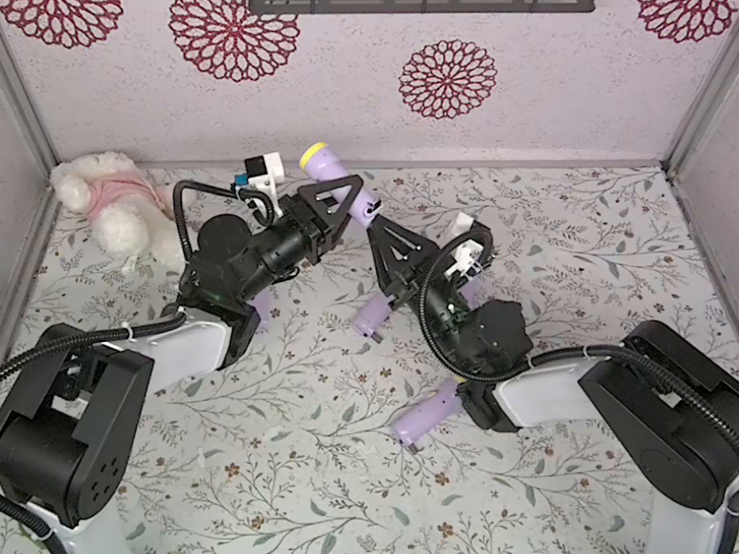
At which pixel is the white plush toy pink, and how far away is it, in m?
(134, 215), 0.933 m
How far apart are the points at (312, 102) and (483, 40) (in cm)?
31.2
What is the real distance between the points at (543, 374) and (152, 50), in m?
0.795
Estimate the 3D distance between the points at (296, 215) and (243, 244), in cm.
9.0
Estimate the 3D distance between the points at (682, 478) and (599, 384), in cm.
9.0
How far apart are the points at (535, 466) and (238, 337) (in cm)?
45.7
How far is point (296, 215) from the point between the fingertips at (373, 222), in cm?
10.7
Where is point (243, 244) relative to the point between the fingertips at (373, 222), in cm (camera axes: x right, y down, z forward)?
-14.2, 2.4, -12.4
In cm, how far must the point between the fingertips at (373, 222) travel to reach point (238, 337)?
21.8
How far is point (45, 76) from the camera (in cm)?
112.0
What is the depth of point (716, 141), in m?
1.174
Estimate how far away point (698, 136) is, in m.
1.196
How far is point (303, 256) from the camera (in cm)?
77.4
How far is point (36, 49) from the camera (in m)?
1.073
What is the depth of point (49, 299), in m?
1.054
